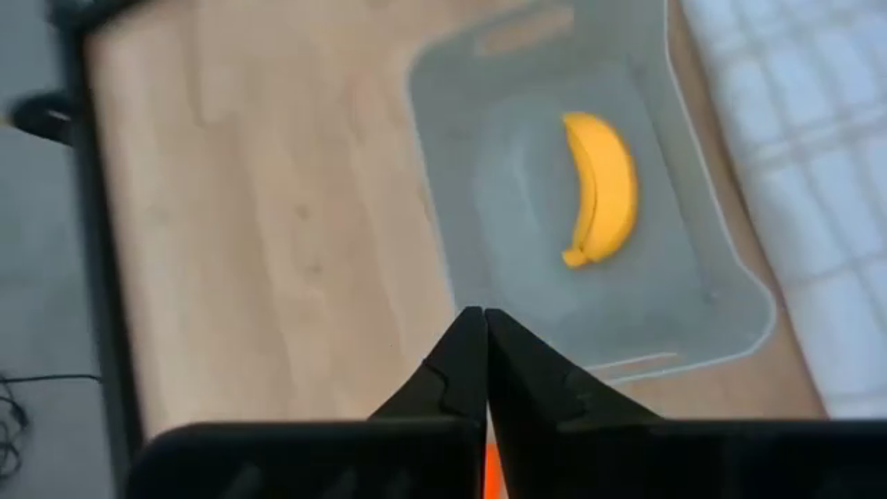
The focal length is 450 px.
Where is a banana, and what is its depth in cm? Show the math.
Pixel: (604, 168)
Opposite edges: (599, 260), (601, 120)
Size in pixels = √((601 − 599)² + (260 − 120)²) = 140 px
Actual size ≈ 8.2 cm
Distance from the camera = focal length × actual size ÷ size in pixels = 450 × 8.2 ÷ 140 = 26.4 cm
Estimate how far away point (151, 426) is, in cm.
38.0
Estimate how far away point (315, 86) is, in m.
0.361
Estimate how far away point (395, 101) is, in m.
0.338
